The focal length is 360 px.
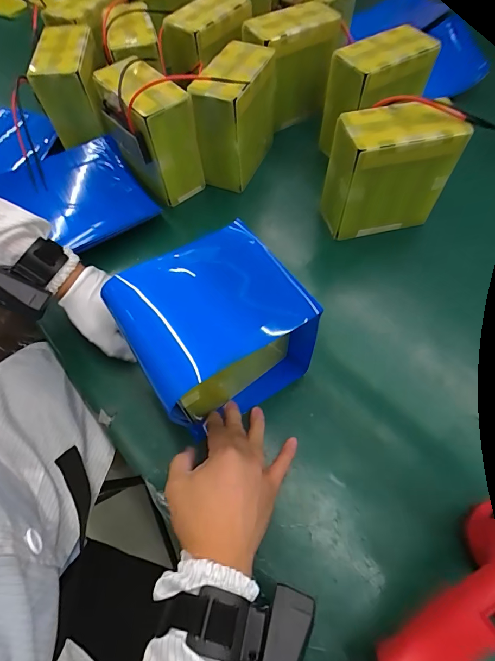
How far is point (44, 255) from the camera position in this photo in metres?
0.386

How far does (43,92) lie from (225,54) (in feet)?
0.920

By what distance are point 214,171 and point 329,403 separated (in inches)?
15.02

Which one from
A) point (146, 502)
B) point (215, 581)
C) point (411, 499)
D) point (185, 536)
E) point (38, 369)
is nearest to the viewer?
point (215, 581)

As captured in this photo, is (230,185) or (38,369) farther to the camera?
(230,185)

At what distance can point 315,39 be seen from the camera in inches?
21.58

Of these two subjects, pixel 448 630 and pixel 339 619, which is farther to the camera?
pixel 339 619

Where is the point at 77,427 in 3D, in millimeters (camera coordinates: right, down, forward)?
(-228, 131, 478)

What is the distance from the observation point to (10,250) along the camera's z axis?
1.198ft

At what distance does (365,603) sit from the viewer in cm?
31.8

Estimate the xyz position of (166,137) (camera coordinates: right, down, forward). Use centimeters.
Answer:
(-11.2, -26.6, 48.9)

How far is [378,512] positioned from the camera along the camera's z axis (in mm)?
361

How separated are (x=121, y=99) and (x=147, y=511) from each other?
867 millimetres

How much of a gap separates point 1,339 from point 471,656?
115.3cm

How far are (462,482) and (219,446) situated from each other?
257 mm

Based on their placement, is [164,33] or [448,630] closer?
[448,630]

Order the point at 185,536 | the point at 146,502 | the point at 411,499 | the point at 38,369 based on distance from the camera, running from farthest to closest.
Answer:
the point at 146,502, the point at 38,369, the point at 411,499, the point at 185,536

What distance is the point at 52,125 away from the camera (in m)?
0.572

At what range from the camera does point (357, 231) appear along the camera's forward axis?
1.681ft

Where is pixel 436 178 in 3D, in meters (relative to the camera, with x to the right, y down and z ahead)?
(0.242, -0.195, 0.456)

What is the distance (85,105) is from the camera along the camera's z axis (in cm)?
52.4

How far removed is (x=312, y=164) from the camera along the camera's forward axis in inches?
23.51

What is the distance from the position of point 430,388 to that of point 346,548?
8.24 inches
